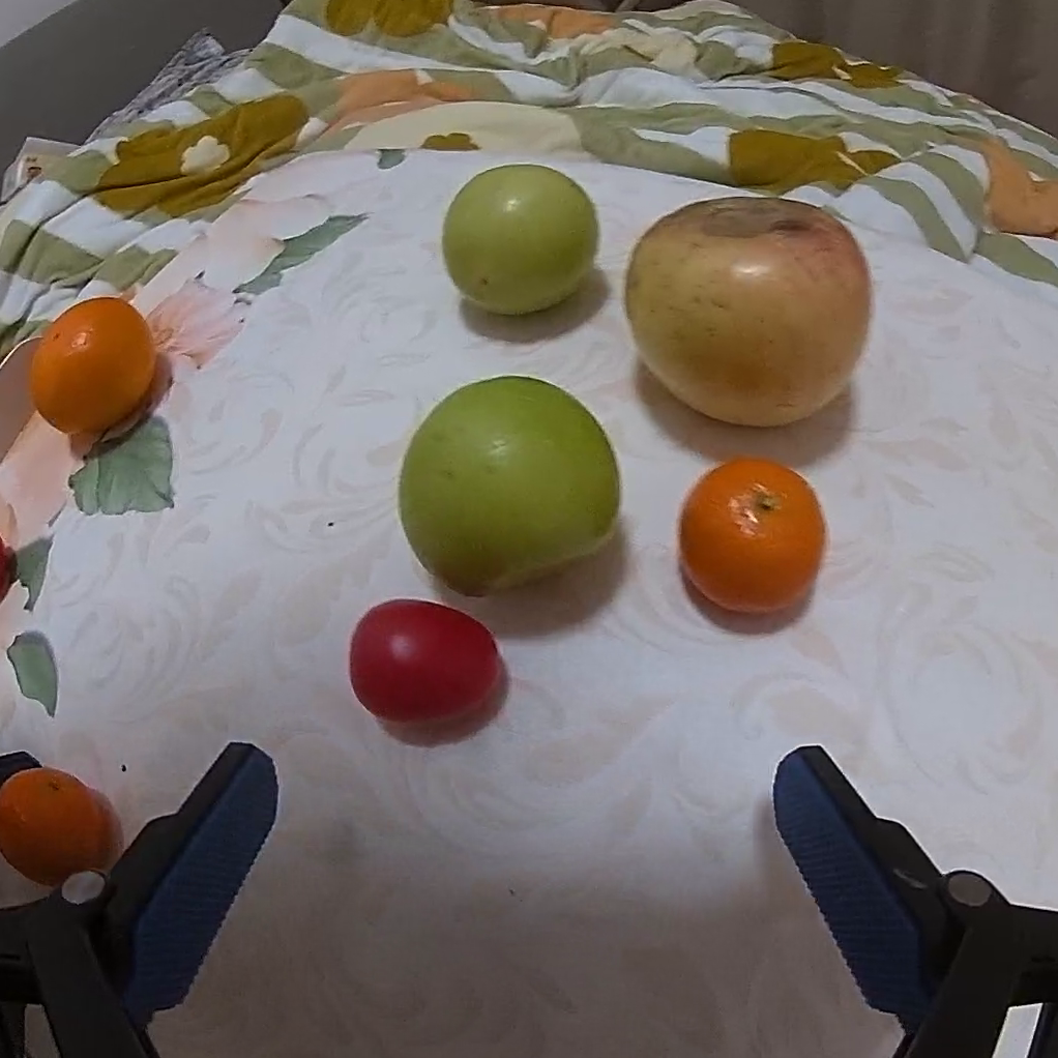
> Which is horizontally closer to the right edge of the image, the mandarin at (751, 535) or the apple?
The mandarin.
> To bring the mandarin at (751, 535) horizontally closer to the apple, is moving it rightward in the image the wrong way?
Yes.
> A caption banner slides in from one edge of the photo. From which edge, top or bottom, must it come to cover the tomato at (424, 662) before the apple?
Bottom.
